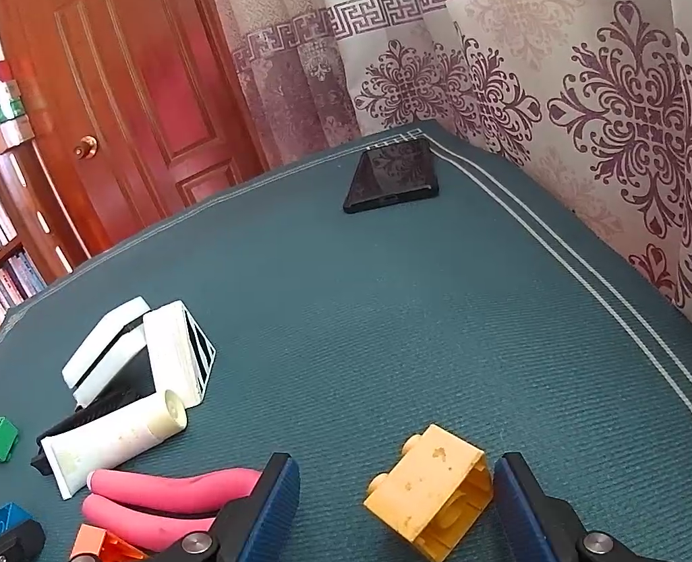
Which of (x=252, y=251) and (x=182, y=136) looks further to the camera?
(x=182, y=136)

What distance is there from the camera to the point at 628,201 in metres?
0.224

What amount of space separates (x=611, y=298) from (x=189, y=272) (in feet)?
1.070

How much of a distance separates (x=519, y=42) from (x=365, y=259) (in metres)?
0.186

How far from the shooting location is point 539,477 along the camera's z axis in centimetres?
11.7

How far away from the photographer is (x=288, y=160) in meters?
0.644

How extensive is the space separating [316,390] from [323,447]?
0.033 m

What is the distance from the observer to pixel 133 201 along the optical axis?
1.163 meters

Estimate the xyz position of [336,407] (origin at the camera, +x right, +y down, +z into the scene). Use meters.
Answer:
(-0.005, 0.055, 0.174)

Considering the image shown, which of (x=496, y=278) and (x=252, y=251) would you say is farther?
(x=252, y=251)

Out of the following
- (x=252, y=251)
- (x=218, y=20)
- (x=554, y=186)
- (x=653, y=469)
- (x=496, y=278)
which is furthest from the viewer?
(x=218, y=20)

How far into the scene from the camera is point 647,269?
0.230 m

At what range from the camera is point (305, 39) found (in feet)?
1.759

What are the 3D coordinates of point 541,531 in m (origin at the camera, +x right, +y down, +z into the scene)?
(0.041, 0.052, 0.068)

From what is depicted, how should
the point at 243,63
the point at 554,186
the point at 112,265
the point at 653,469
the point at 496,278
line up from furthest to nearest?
the point at 243,63 > the point at 112,265 > the point at 554,186 > the point at 496,278 > the point at 653,469

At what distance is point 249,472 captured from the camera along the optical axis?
13.9 cm

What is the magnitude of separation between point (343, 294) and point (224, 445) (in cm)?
11.0

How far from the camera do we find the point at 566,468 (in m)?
0.116

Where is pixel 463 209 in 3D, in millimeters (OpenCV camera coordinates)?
(83, -54, 289)

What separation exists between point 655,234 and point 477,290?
0.134 metres

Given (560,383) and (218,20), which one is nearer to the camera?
(560,383)

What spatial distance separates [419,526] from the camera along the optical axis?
89 millimetres

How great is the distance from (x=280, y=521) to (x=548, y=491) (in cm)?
8.8
